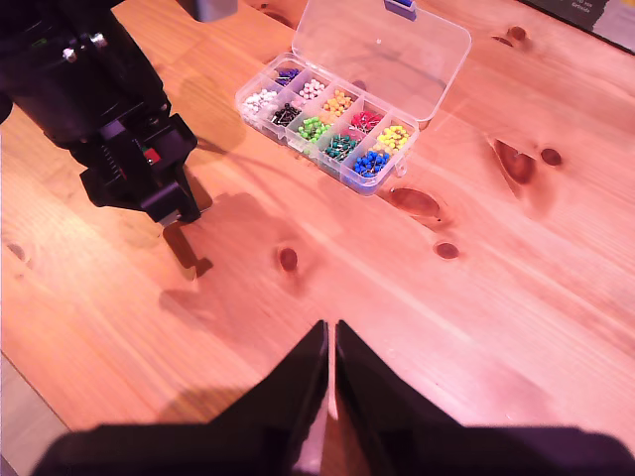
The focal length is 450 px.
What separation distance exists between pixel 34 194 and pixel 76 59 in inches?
6.81

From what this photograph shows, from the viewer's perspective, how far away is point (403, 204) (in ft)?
0.997

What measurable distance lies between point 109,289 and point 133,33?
0.238 metres

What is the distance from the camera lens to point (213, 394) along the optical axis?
250 mm

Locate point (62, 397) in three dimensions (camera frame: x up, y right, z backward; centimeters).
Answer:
(-8.7, -14.6, -25.1)

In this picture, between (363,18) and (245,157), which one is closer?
(245,157)

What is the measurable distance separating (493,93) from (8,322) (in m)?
0.368

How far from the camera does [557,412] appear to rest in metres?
0.242

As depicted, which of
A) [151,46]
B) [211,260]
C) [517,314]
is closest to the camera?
[517,314]

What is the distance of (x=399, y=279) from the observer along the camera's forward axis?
27.9 cm

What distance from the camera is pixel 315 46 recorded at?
0.371m

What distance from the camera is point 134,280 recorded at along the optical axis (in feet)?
0.930

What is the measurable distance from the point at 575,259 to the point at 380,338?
5.27 inches

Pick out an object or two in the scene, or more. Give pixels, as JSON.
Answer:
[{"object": "clear organiser box", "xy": [327, 130]}]

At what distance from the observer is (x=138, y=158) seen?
0.196 meters

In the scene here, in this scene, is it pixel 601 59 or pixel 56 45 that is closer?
pixel 56 45

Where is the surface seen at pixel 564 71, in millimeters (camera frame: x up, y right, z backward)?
(133, 189, -356)

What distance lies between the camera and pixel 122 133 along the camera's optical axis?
0.673 feet
